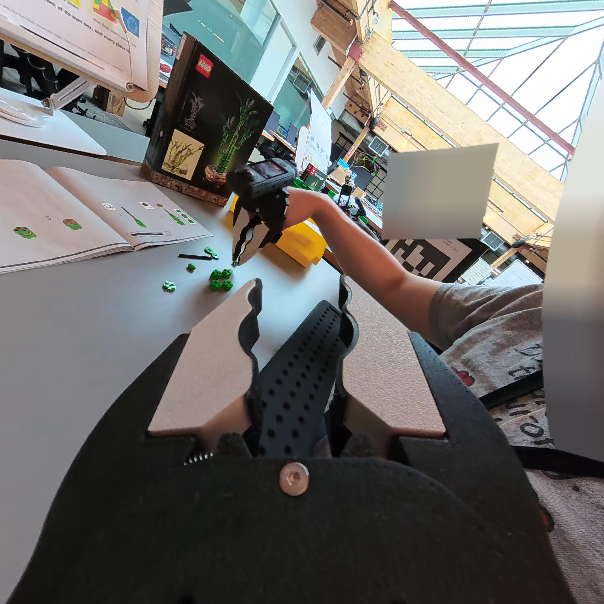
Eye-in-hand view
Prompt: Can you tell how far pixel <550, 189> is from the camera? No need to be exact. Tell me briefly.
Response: Maybe 481 cm.

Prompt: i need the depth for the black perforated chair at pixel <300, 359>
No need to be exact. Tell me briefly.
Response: The depth is 38 cm.

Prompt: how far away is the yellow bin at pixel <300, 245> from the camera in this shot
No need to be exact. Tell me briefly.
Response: Approximately 70 cm.

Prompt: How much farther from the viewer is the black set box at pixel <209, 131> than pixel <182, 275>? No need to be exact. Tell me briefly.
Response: Roughly 15 cm.

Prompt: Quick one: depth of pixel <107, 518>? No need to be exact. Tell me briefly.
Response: The depth is 5 cm.

